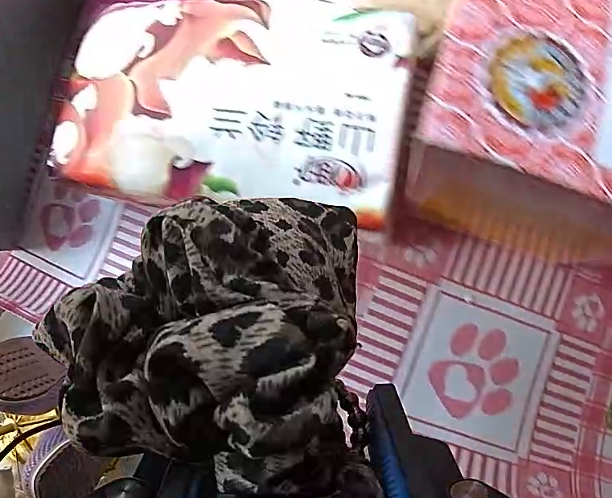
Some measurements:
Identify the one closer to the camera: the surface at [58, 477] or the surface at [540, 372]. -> The surface at [540, 372]
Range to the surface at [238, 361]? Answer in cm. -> Approximately 7.9 cm
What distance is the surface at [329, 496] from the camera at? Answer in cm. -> Approximately 8.5 cm
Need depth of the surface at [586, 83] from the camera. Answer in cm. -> Approximately 8.5 cm
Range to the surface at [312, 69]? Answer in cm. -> Approximately 18.2 cm
